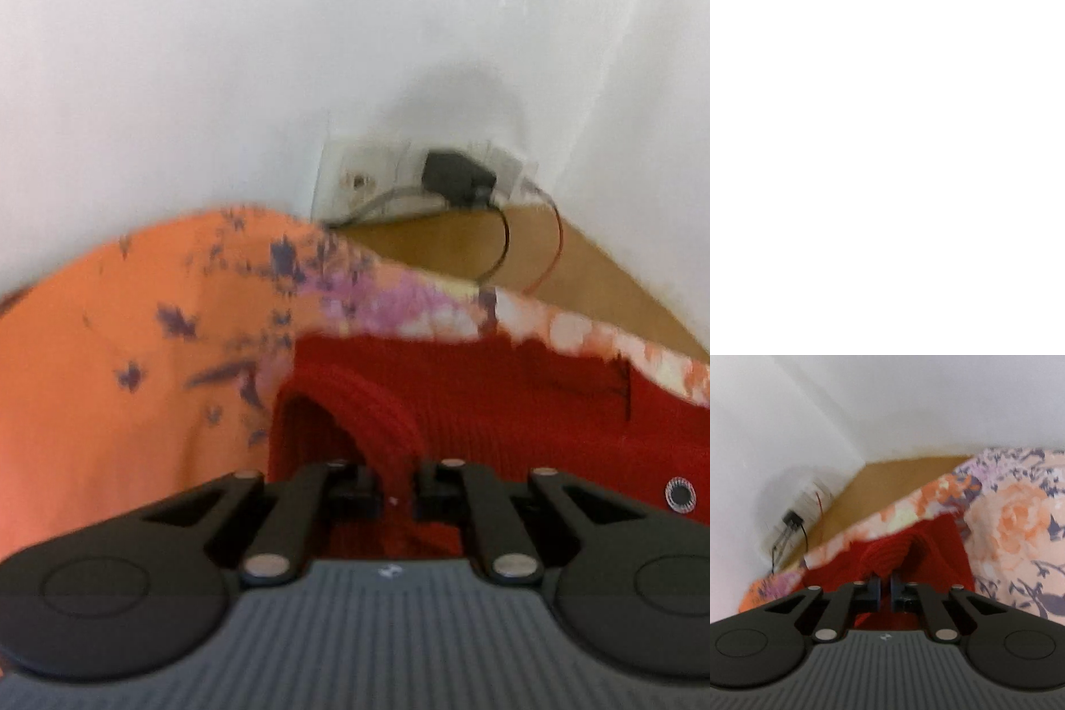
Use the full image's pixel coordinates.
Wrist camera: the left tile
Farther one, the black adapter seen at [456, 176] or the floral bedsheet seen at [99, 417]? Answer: black adapter
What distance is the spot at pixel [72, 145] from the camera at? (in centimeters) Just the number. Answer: 21.9
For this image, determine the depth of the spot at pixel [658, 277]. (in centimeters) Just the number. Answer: 49.3
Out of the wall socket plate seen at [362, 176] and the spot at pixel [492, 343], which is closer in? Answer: spot at pixel [492, 343]
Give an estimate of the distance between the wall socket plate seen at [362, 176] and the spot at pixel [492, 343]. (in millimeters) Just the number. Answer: 203
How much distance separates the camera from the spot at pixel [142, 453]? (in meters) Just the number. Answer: 0.214
